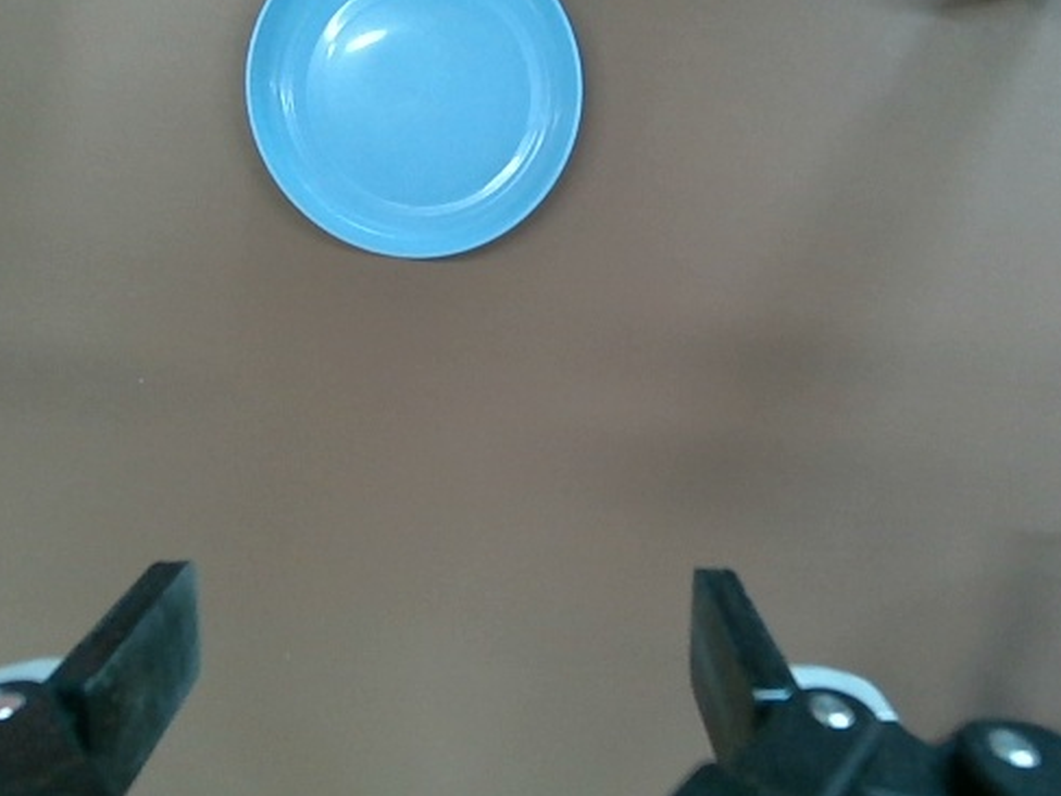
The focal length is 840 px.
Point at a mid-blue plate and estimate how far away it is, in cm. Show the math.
Location: (412, 83)
Opposite edges: (244, 88), (583, 88)
Size in the image = 583 − 244 = 339 px
Actual size ≈ 20.3 cm
Distance from the camera = focal length × actual size / size in the image = 840 × 20.3 / 339 = 50.3 cm
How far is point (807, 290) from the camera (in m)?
0.55
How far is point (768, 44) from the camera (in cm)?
51.9
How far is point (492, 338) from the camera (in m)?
0.55
